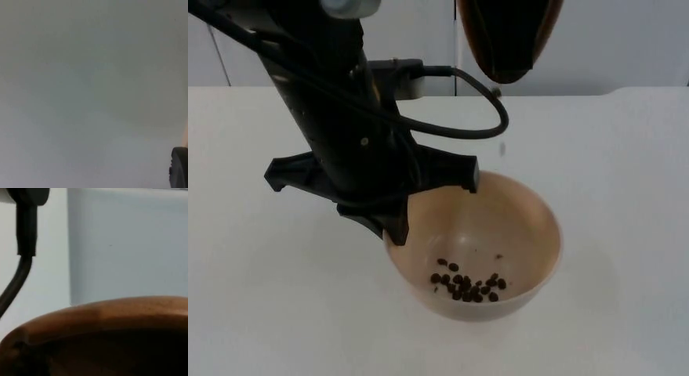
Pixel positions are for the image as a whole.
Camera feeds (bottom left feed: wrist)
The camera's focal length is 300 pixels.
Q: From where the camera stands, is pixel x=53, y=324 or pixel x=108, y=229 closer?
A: pixel x=53, y=324
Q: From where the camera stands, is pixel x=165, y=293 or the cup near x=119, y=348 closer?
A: the cup near x=119, y=348
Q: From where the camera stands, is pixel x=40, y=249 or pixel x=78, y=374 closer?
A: pixel x=78, y=374
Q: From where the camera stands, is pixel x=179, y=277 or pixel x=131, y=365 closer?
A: pixel x=131, y=365
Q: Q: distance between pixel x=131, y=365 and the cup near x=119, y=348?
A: 0.9 centimetres
